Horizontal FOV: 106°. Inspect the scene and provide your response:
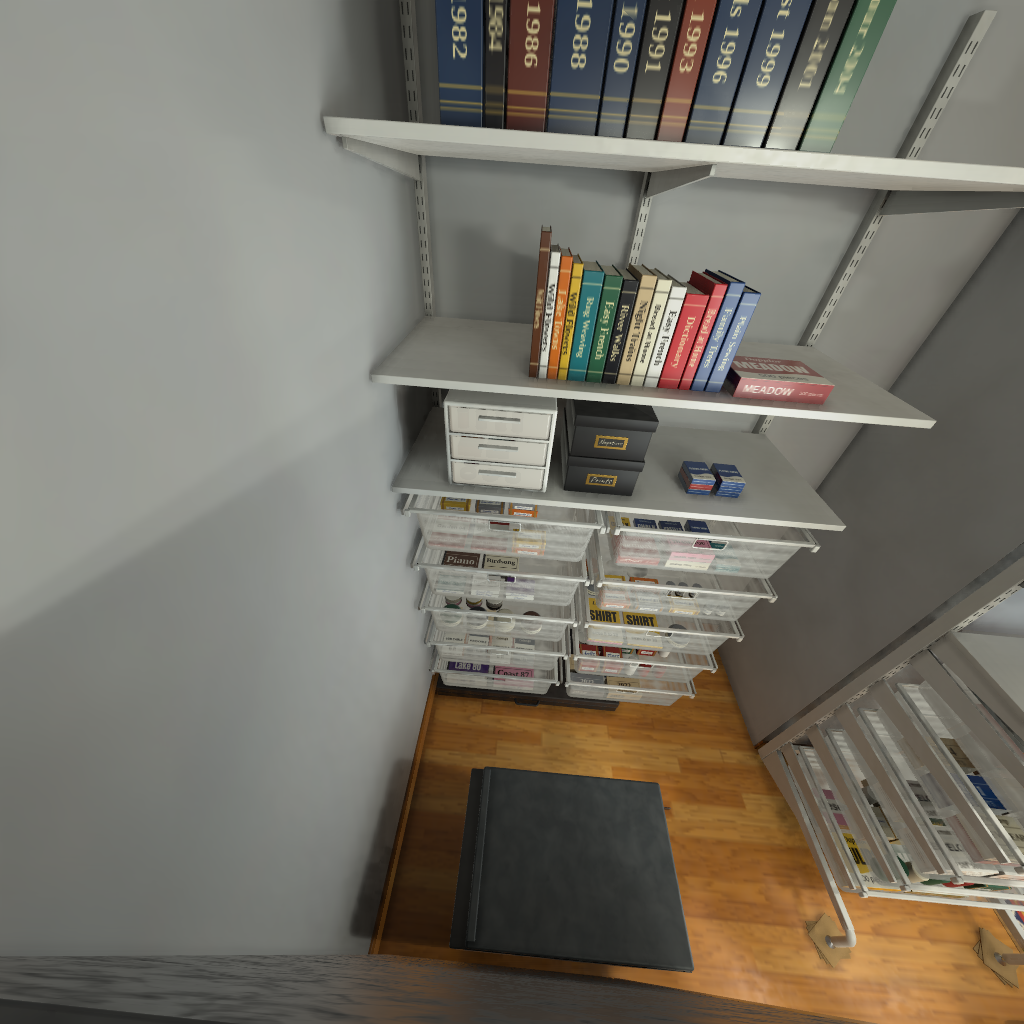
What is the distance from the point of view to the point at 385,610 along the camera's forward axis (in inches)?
42.88

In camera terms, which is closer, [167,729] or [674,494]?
[167,729]

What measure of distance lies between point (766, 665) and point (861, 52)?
1985 millimetres

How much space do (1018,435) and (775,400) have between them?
0.687 m

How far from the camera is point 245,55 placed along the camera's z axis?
0.430 metres

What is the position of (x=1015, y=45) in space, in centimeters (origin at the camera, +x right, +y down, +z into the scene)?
(108.4, -100.4, 81.9)

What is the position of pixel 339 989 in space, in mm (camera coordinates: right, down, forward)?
(-112, 311, 248)

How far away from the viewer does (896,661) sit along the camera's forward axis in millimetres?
1191

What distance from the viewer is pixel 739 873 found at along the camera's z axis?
1.480 metres

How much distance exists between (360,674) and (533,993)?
0.702 meters

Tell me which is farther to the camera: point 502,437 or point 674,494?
point 674,494

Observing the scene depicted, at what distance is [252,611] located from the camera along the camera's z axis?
0.523 meters

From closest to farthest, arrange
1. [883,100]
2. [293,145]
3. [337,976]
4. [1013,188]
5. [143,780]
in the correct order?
[337,976] < [143,780] < [293,145] < [1013,188] < [883,100]

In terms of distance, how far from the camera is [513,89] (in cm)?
56.1

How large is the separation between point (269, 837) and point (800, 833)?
203.8 centimetres

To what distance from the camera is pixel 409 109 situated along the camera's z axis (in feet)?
2.999

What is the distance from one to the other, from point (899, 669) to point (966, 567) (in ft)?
1.258

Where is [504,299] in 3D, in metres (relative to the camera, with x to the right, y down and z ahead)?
(-0.024, -0.671, 1.201)

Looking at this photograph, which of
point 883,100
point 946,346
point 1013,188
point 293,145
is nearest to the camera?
point 293,145

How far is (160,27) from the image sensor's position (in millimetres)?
336

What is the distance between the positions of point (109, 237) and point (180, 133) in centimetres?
14.7

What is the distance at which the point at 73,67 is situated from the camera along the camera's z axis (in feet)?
0.911

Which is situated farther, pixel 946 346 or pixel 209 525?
pixel 946 346
